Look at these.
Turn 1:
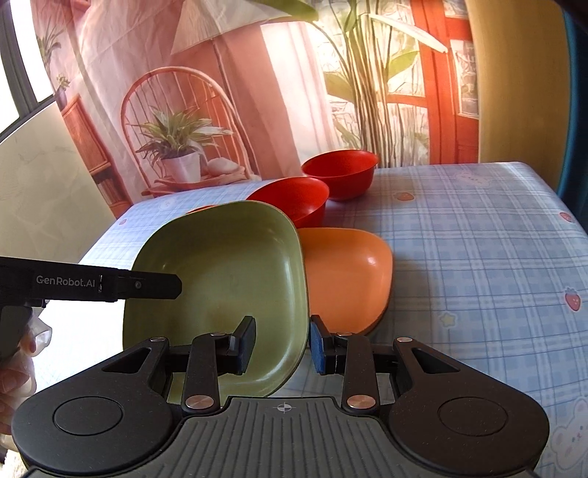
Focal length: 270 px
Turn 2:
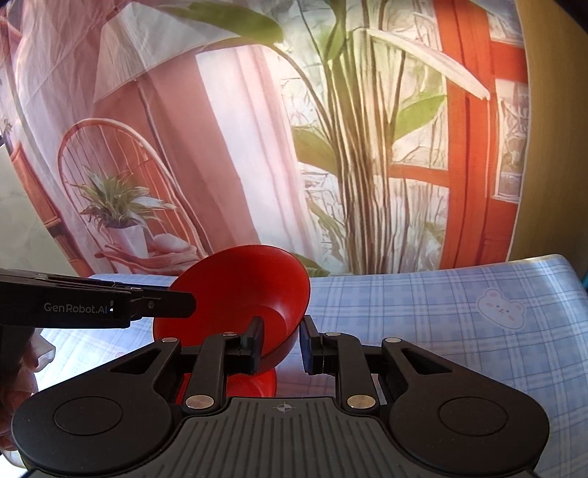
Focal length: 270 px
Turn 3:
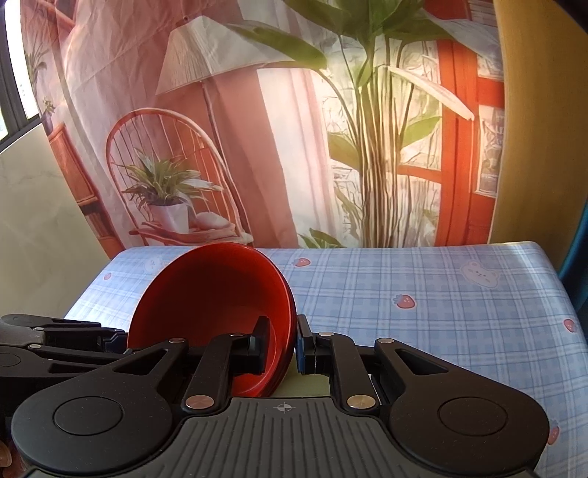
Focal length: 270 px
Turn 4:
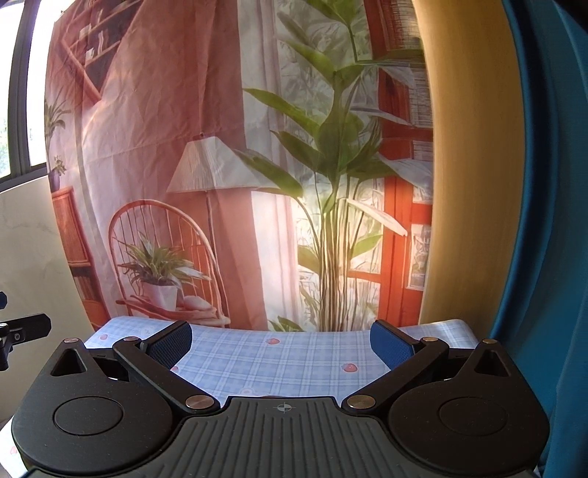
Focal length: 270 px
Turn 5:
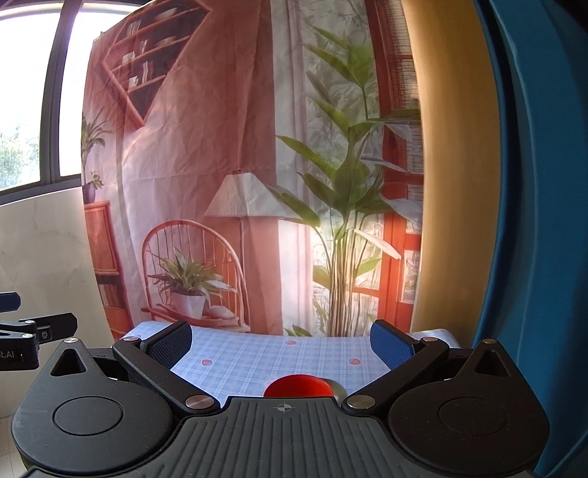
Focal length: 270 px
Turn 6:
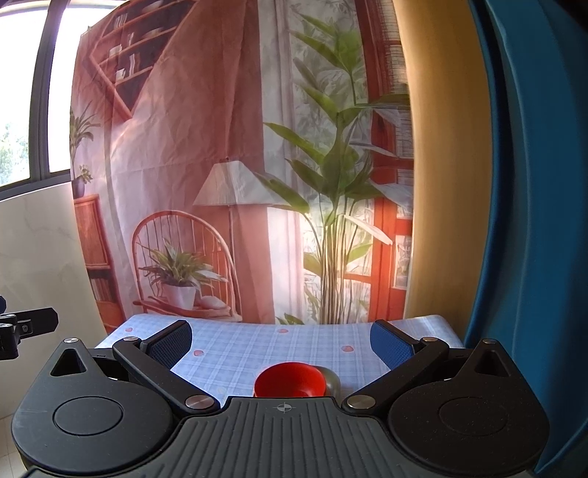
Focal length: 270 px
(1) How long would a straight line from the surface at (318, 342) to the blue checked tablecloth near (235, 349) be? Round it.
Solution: 8 in.
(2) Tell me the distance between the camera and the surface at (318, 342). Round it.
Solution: 26 in.
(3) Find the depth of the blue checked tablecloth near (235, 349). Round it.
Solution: 26 in.
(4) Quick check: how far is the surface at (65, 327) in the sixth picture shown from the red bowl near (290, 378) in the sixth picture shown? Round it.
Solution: 51 in.
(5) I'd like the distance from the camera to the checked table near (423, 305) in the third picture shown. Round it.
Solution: 13 in.
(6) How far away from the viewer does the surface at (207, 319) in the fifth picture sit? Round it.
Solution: 36 in.
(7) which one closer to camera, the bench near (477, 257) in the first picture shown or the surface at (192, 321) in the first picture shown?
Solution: The surface at (192, 321) in the first picture shown.
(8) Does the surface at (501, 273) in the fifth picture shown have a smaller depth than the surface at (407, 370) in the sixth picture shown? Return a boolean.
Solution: False
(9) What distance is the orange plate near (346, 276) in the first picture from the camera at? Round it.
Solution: 11 in.
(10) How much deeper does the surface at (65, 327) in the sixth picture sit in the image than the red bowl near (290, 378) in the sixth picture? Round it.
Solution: 23 in.
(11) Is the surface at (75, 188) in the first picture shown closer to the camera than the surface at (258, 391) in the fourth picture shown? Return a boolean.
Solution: False
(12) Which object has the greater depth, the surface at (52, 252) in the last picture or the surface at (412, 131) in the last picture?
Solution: The surface at (52, 252) in the last picture.
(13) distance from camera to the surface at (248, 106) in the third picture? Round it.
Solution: 17 in.
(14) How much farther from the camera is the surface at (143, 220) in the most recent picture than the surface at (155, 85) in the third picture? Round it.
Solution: 16 in.
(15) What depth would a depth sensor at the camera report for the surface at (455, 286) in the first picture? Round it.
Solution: 9 in.
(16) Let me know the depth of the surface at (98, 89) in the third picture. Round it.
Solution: 19 in.
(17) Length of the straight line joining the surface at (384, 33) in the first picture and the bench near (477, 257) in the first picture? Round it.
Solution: 16 in.
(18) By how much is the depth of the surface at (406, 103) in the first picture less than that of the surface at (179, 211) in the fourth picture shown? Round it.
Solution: 9 in.
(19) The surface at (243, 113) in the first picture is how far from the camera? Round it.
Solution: 22 in.
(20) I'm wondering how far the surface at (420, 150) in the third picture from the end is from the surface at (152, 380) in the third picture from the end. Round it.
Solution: 23 in.
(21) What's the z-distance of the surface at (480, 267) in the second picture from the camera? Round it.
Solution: 12 in.
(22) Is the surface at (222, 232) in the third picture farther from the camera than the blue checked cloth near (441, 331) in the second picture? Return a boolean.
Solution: True
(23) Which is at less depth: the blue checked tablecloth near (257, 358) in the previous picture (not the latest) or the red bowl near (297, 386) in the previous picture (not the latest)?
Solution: The red bowl.
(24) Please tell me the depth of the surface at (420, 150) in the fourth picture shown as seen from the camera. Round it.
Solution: 19 in.
